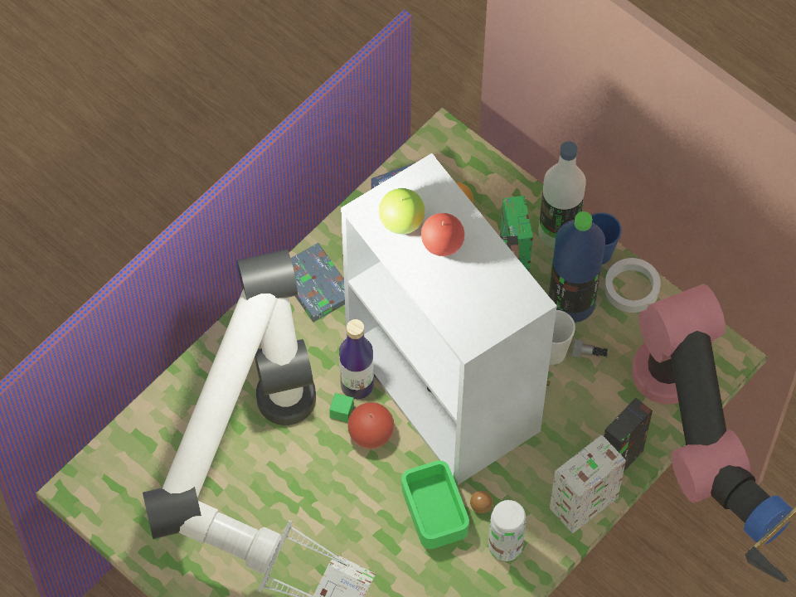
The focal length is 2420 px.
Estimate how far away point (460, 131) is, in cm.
463.8
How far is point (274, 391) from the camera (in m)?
4.243
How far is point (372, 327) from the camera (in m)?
4.422
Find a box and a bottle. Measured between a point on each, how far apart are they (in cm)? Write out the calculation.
Box: pixel (317, 283), depth ≈ 446.1 cm
Bottle: pixel (356, 362), depth ≈ 424.9 cm
Offset across the image ≈ 15.9 cm
Depth offset = 446.1 − 424.9 = 21.2 cm
Straight-line distance = √(offset across the image² + depth offset²) = √(15.9² + 21.2²) = 26.5 cm
